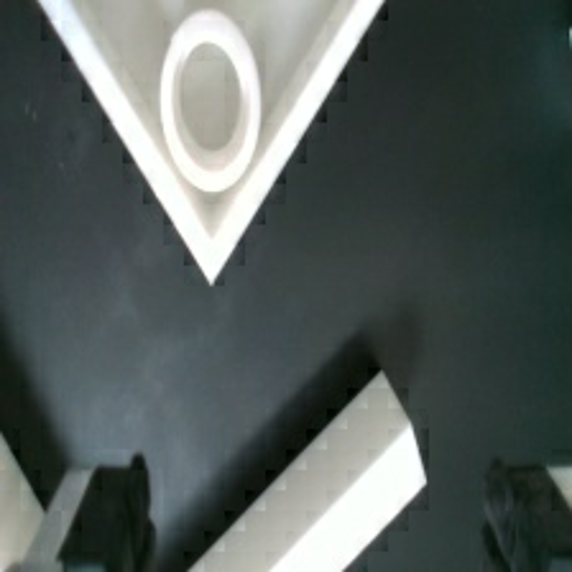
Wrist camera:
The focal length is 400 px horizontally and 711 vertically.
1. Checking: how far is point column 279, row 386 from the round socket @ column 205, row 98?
8.0cm
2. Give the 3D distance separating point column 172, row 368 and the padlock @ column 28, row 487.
I can't tell, because I don't see any padlock.
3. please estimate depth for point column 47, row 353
16.0cm
